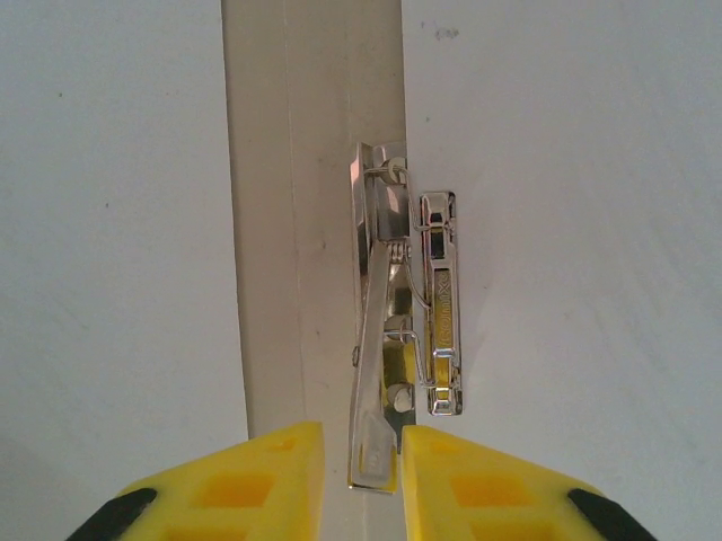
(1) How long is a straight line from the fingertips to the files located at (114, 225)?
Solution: 11.5 cm
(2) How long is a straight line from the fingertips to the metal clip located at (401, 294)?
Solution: 5.6 cm
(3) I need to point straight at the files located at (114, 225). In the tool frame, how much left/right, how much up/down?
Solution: left: 8.5 cm / up: 2.4 cm
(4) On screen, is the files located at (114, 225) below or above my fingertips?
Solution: above
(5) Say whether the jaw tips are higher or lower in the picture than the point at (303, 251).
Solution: lower
